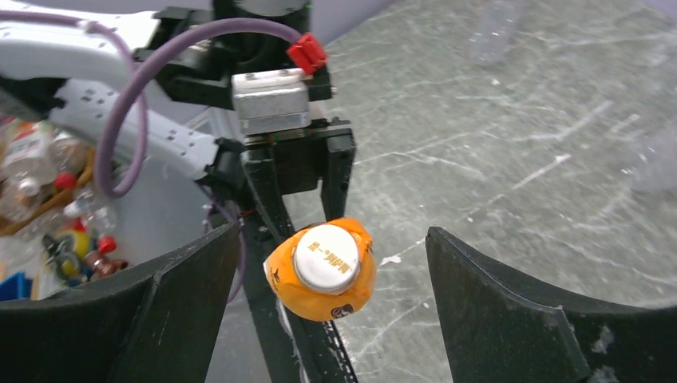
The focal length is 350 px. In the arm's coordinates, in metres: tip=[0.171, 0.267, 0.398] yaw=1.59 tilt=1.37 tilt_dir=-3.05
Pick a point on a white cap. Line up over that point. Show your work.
White cap: at (325, 251)
Spot straight below the gripper: (343, 244)
Gap right in the picture ≈ -0.008 m
Gap up in the picture ≈ -0.004 m
Picture right, in the arm's axes = (cos(yaw), sin(yaw)) = (cos(1.59), sin(1.59)) = (-0.019, 1.000)
Picture up, in the arm's axes = (-sin(yaw), cos(yaw)) = (-1.000, -0.019)
Move = gap right × picture right + gap up × picture up = -0.008 × (-0.019, 1.000) + (-0.004) × (-1.000, -0.019) = (0.004, -0.008) m
Goal = tip + move = (0.171, 0.267) + (0.004, -0.008) = (0.175, 0.259) m
Distance to move = √(0.004² + (-0.008)²) = 0.009 m
Lined up before the move (within 0.02 m)? 0.009 < 0.02, so yes
